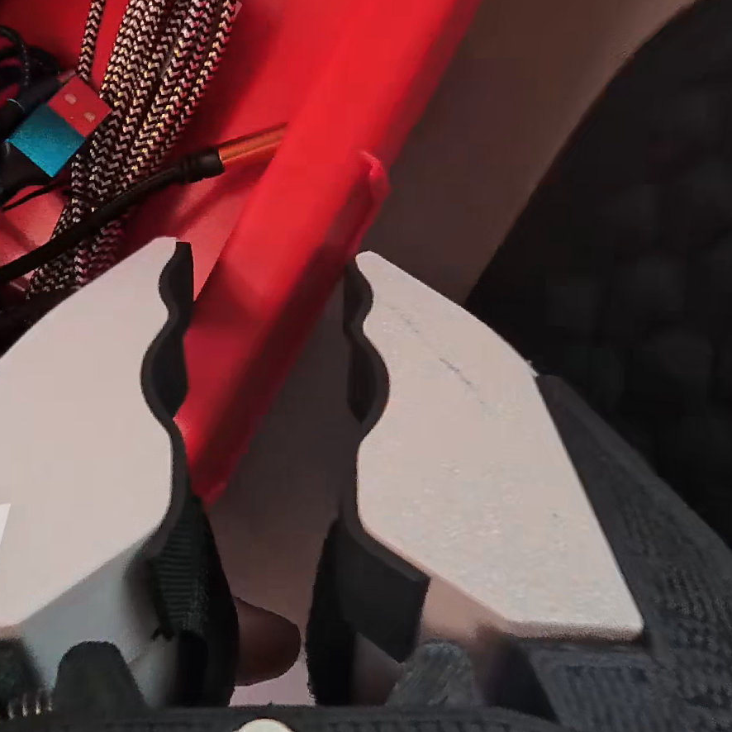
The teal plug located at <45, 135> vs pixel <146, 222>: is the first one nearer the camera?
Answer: Yes
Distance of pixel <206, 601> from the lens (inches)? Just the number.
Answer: 4.9
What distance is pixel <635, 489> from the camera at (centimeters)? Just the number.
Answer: 8.3
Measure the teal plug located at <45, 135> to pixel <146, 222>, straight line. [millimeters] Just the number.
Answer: 33
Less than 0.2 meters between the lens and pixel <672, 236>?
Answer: Yes
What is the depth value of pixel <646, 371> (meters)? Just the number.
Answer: 0.144
